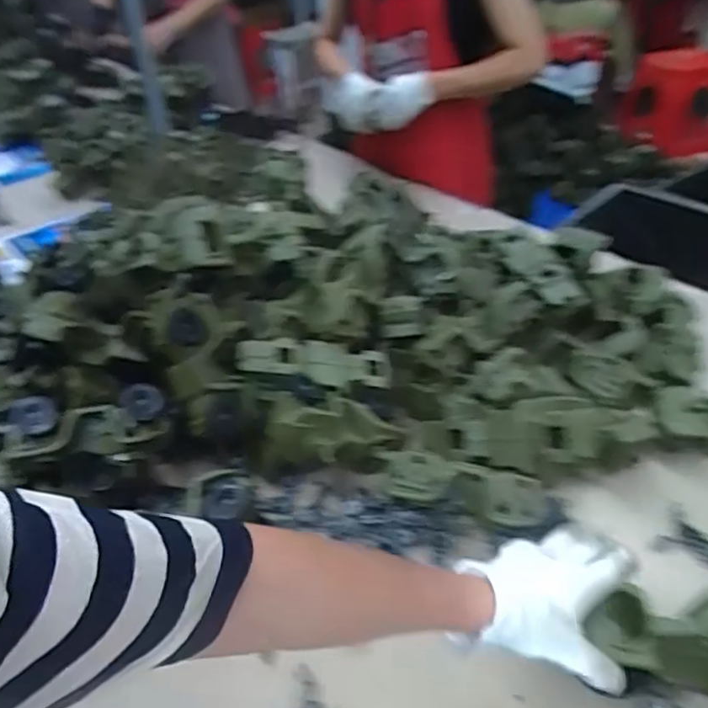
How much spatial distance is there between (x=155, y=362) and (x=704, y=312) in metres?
0.818

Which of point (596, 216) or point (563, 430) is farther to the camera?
point (596, 216)

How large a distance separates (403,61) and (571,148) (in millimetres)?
1534

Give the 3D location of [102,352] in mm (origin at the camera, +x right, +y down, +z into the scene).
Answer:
(-308, -2, 746)

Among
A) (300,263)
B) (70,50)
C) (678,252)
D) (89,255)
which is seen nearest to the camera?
(89,255)

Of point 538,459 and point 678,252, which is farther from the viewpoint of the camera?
point 678,252

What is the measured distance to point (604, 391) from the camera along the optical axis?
2.593 ft

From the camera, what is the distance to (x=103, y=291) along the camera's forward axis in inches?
30.86

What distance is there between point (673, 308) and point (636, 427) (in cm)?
24.2

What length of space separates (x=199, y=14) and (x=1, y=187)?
1042 mm

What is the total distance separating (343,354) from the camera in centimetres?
78.2

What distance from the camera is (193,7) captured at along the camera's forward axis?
211.1 cm

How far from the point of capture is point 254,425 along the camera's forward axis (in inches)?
28.47

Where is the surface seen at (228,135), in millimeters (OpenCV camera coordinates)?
(-296, -512, 1457)

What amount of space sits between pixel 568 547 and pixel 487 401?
0.194 meters

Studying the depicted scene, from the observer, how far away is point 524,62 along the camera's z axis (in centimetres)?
133.6

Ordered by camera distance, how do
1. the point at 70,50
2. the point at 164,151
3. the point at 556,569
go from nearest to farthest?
the point at 556,569
the point at 164,151
the point at 70,50

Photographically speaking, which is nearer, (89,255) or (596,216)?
(89,255)

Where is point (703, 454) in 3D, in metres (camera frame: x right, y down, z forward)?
(0.423, 0.122, 0.786)

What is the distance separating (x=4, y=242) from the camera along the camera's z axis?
1292mm

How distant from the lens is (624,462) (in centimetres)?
76.0

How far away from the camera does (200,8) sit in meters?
2.082

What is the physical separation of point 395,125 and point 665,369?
80.2 centimetres
